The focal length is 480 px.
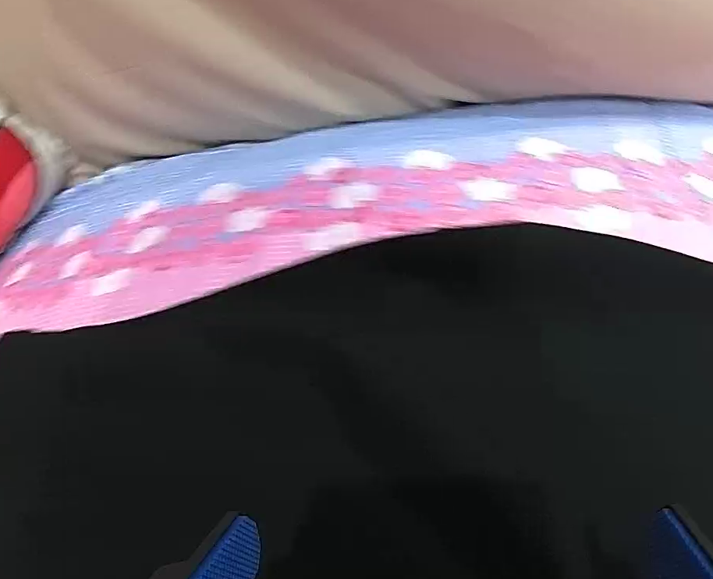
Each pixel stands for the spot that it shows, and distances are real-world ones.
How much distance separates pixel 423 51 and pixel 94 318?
0.351 metres

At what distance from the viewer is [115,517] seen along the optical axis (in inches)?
7.29

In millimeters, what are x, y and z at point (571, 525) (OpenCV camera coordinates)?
(78, 86, 149)

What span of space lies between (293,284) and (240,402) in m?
0.074

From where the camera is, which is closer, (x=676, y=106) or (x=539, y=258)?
(x=539, y=258)

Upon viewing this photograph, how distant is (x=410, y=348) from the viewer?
216 mm

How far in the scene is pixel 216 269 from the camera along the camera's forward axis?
0.344 m

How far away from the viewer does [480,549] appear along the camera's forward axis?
151 millimetres

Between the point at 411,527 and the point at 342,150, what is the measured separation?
0.365 metres

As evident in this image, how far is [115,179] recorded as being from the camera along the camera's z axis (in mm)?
545

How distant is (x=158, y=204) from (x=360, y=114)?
22.1cm

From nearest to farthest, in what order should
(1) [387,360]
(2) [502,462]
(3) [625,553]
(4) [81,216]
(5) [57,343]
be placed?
(3) [625,553] → (2) [502,462] → (1) [387,360] → (5) [57,343] → (4) [81,216]

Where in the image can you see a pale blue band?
[375, 143]

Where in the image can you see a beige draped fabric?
(453, 2)

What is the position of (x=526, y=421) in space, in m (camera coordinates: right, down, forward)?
(0.069, 0.053, 0.182)

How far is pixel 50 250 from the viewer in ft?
1.523

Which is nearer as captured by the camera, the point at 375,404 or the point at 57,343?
the point at 375,404

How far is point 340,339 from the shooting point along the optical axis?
226mm

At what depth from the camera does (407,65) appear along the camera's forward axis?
417 millimetres
